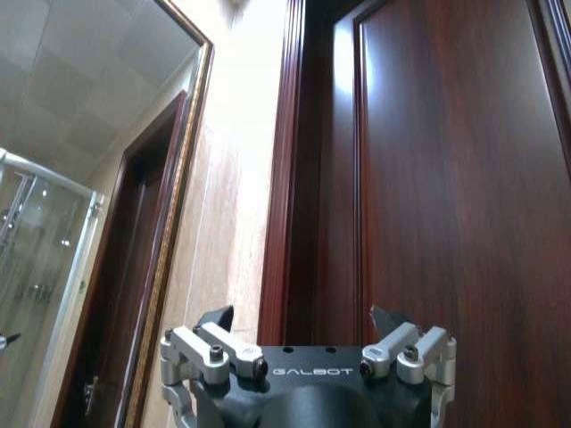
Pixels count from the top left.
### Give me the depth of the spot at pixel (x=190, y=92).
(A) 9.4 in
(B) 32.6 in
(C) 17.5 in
(B)

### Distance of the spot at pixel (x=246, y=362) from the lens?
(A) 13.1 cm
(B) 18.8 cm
(A)

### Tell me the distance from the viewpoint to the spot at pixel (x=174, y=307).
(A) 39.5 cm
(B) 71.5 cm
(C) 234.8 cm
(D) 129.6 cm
(B)

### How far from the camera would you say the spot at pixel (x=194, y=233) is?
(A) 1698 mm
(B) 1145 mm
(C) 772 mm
(C)

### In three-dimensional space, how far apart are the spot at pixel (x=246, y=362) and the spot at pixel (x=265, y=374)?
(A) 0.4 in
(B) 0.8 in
(A)

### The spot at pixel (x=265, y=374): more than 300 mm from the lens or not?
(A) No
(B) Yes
(A)

